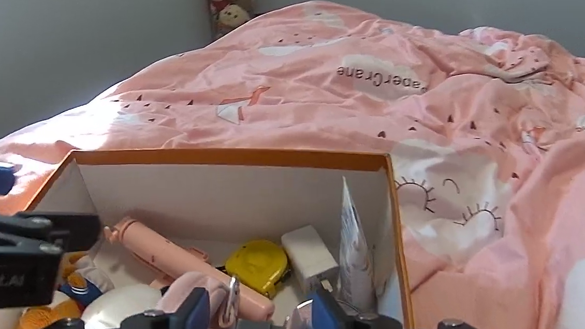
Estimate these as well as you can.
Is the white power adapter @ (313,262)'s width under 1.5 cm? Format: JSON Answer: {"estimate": false}
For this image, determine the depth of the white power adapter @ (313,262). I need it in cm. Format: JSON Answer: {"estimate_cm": 33.2}
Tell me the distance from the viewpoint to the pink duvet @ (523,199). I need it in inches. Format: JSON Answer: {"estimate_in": 14.5}
